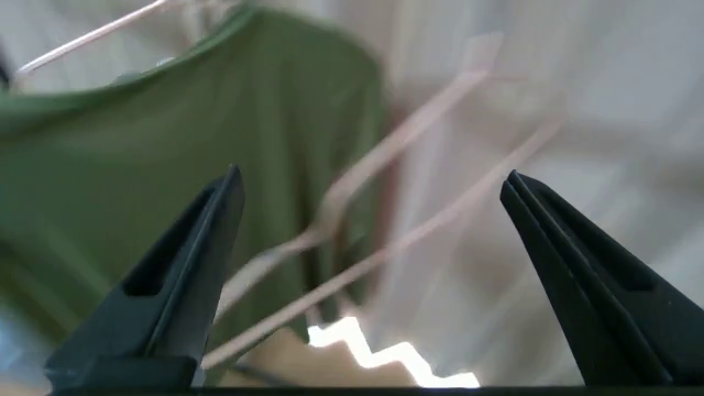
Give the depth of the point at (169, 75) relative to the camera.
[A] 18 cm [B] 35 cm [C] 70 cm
B

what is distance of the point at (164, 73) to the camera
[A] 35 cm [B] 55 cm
A

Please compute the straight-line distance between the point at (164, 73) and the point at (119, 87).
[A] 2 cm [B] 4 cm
B

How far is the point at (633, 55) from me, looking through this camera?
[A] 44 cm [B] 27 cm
A

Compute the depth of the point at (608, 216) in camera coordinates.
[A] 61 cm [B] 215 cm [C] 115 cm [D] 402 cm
A

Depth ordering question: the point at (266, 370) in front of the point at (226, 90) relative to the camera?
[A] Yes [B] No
B

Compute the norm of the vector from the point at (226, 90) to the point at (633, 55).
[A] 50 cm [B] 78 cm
A

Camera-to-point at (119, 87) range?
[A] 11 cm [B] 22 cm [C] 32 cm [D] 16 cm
C

